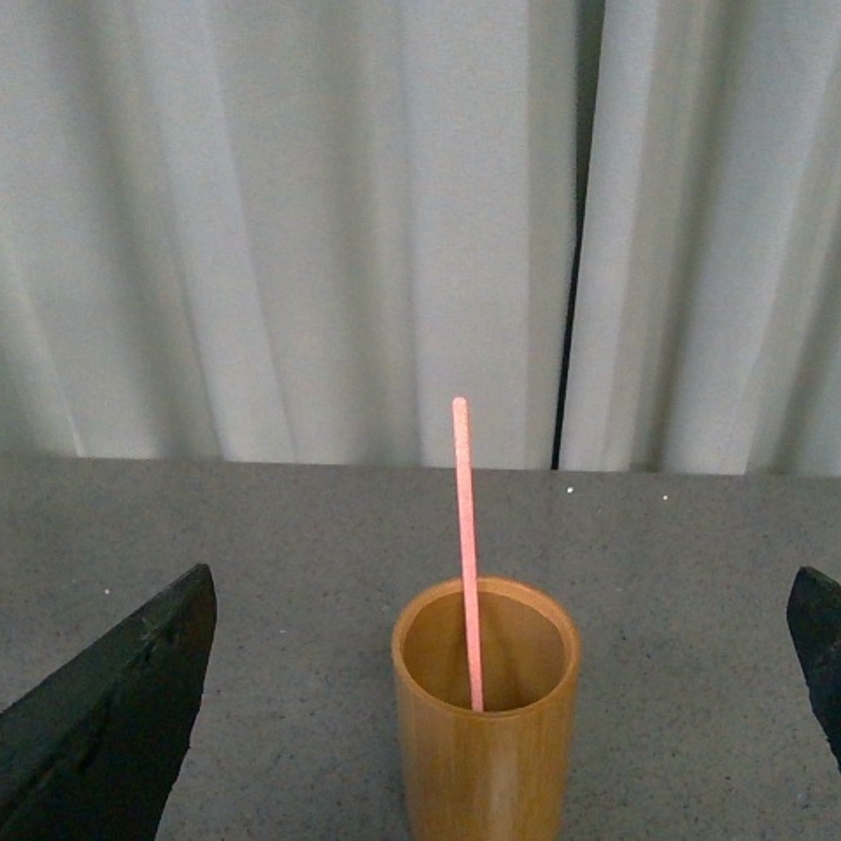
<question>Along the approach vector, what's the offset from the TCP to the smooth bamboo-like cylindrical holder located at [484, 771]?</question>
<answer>9.7 centimeters.</answer>
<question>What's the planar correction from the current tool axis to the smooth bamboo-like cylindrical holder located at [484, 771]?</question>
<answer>Right 1.3 centimeters; down 18.9 centimeters.</answer>
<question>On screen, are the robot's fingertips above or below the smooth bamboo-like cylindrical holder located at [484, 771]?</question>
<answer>Above.</answer>
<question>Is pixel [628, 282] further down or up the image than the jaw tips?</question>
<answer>Up.</answer>
